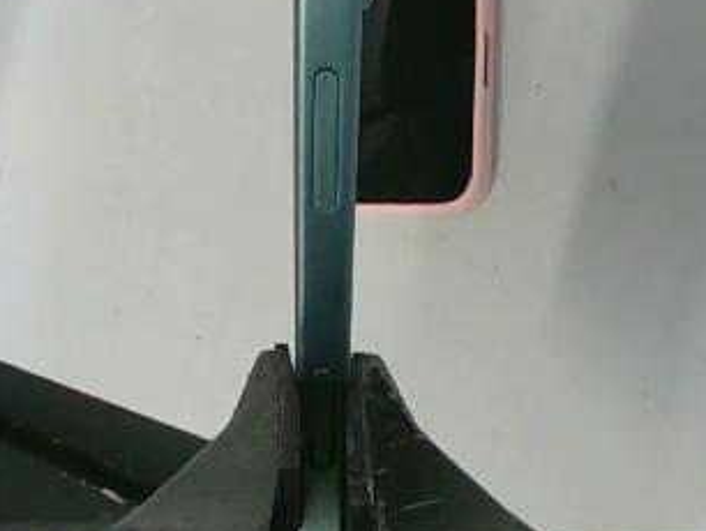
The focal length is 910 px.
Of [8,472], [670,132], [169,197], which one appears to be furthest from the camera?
[8,472]

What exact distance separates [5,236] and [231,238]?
0.487ft

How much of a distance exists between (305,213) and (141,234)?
311mm

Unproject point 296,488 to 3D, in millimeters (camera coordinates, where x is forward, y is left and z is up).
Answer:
(90, 6, -22)

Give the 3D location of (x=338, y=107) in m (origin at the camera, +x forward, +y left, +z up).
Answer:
(0.110, 0.002, 0.019)

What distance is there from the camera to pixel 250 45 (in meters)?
0.38

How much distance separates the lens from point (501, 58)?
32.1 centimetres

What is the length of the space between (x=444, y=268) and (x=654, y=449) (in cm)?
9.6

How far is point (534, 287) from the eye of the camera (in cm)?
31.7

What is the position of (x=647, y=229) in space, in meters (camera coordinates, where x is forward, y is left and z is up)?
(0.297, -0.096, 0.012)

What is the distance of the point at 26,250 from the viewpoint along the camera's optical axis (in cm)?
45.4

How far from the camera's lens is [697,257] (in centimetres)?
28.9

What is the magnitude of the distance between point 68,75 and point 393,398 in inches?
14.29

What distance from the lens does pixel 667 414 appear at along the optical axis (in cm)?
29.5

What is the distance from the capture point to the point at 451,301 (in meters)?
0.33

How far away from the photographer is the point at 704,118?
0.29 m

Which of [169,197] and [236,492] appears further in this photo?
[169,197]

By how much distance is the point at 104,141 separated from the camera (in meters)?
0.42

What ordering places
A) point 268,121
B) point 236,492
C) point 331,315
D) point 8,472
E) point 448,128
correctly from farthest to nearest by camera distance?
point 8,472
point 268,121
point 448,128
point 331,315
point 236,492

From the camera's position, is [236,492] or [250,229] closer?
[236,492]

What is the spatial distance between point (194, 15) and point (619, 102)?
0.627 feet

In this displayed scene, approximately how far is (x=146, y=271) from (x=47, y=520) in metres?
0.14

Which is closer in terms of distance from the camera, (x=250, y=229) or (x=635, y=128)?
(x=635, y=128)
